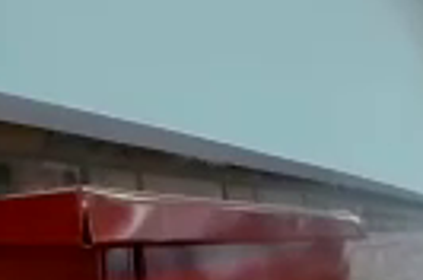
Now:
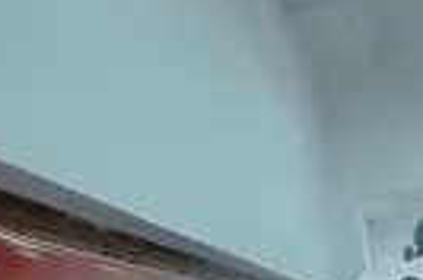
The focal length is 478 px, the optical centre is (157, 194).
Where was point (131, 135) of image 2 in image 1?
[233, 70]
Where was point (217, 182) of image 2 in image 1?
[329, 104]
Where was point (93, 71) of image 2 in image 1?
[185, 15]
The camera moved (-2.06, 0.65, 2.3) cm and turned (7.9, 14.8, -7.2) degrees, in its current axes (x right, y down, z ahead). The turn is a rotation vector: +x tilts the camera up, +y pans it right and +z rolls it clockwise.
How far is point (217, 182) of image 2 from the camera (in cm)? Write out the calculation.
In image 1: (329, 104)
Lens distortion: too large to triangulate
Estimated depth ≈ 116.2 cm
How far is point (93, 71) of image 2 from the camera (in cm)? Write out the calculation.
In image 1: (185, 15)
Lens distortion: too large to triangulate
Estimated depth ≈ 71.6 cm
